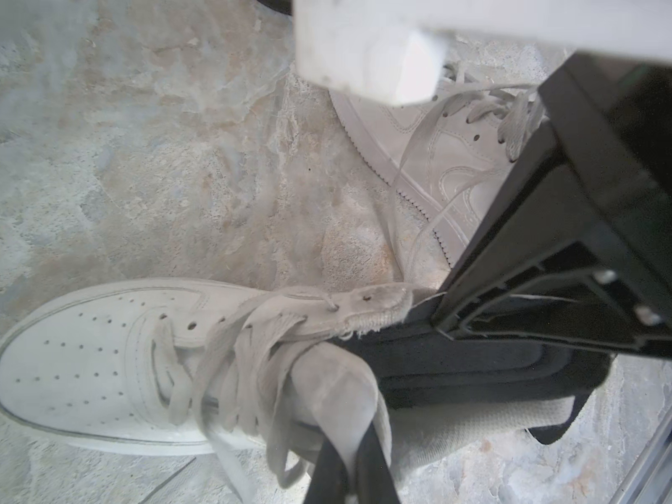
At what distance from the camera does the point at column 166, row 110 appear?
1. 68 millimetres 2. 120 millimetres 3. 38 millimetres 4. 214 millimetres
4.
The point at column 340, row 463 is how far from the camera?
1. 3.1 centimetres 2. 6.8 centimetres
2.
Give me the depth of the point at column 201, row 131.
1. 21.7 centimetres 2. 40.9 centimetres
1.
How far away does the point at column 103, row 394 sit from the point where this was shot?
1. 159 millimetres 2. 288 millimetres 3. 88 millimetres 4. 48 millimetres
1.
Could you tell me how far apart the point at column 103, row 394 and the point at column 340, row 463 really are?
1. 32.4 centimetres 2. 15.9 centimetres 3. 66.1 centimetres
2.
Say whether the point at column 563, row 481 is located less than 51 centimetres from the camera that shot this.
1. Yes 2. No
1.
